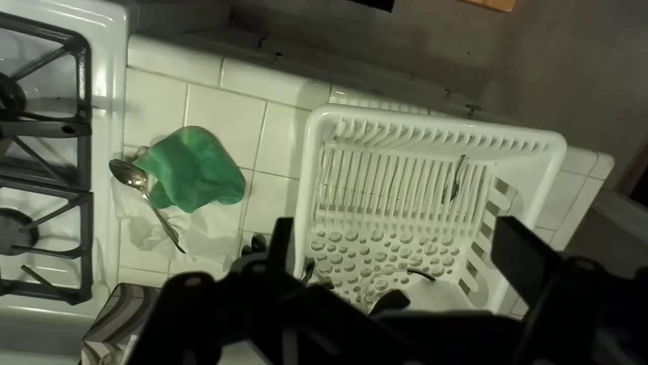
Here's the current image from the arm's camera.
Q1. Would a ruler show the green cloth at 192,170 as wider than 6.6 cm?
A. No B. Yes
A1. B

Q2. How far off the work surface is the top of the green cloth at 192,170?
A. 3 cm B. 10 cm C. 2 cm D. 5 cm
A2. D

